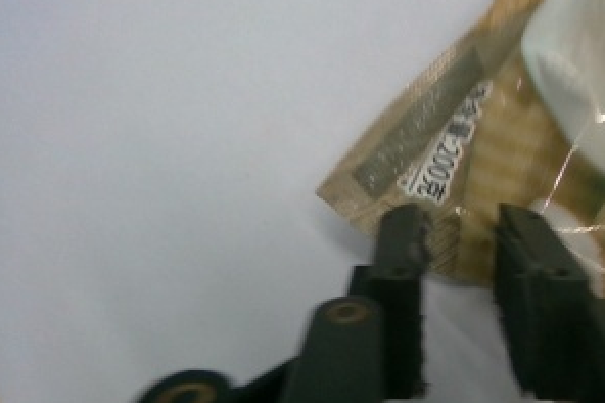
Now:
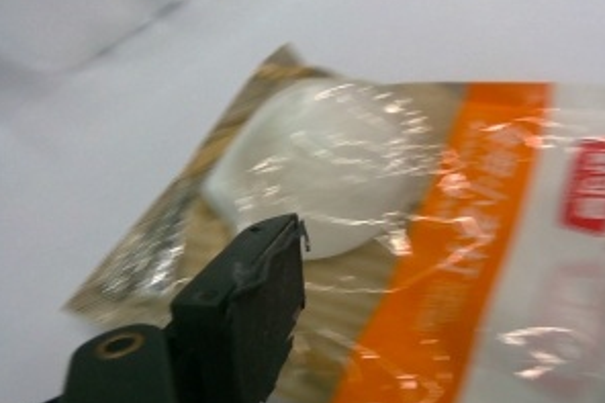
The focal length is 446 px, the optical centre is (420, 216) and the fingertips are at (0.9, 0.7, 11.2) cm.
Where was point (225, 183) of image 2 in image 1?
[554, 53]
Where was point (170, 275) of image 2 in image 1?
[447, 176]
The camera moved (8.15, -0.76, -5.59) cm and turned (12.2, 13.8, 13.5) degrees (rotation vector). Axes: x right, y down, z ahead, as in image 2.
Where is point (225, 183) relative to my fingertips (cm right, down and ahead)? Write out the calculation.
In image 1: (554, 53)
Lens distortion: small
With the camera's turn undone = (554, 53) rotated by (-12.2, -13.8, -13.5) degrees = (412, 145)
Parallax in x = 412 − 225 = 187 px
Pixels from centre = 412 − 420 = -8 px
Depth = (focal length × move right − pixels from centre × move ahead) / parallax = (446 × 8.15 − (-8) × (-5.59)) / 187 = (3634.9 − 44.72) / 187 = 3590.18 / 187 = 19.2 cm
Right of the camera = (x − centre x) × depth / focal length = (225 − 420) × 19.2 / 446 = -8.4 cm
Down from the camera = (y − centre y) × depth / focal length = (183 − 216) × 19.2 / 446 = -1.4 cm
From the fingertips = (right, down, depth) − fingertips = (-8.4, -1.4, 19.2) − (0.9, 0.7, 11.2) = (-9.3, -2.1, 8.0) cm
Between the fingers? no
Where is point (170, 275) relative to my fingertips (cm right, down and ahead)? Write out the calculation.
In image 1: (447, 176)
Lens distortion: small
With the camera's turn undone = (447, 176) rotated by (-12.2, -13.8, -13.5) degrees = (340, 279)
Parallax in x = 340 − 170 = 170 px
Pixels from centre = 340 − 420 = -80 px
Depth = (focal length × move right − pixels from centre × move ahead) / parallax = (446 × 8.15 − (-80) × (-5.59)) / 170 = (3634.9 − 447.2) / 170 = 3187.7 / 170 = 18.8 cm
Right of the camera = (x − centre x) × depth / focal length = (170 − 420) × 18.8 / 446 = -10.5 cm
Down from the camera = (y − centre y) × depth / focal length = (275 − 216) × 18.8 / 446 = 2.5 cm
From the fingertips = (right, down, depth) − fingertips = (-10.5, 2.5, 18.8) − (0.9, 0.7, 11.2) = (-11.4, 1.8, 7.6) cm
Between the fingers? no
